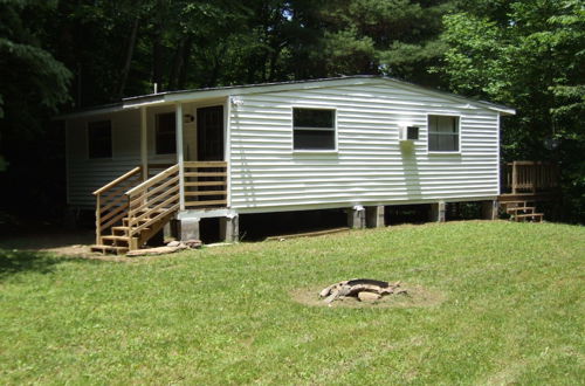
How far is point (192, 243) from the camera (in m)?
11.312
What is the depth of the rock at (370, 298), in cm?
686.7
